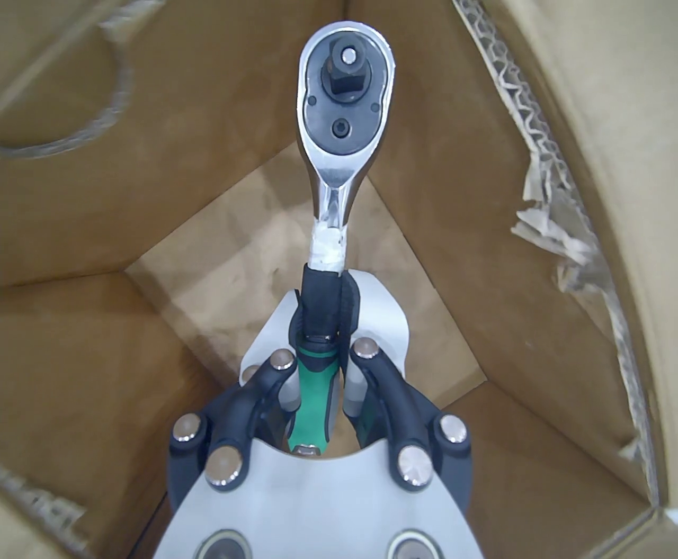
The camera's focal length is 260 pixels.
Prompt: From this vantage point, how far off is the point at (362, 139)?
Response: about 8.6 cm

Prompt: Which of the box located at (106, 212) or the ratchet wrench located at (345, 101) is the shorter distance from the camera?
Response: the ratchet wrench

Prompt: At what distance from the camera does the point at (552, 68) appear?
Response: about 6.1 cm

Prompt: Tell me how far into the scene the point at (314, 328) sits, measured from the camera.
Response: about 11.9 cm

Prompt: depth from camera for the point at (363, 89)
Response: about 7.7 cm

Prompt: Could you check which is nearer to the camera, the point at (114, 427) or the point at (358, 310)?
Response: the point at (358, 310)

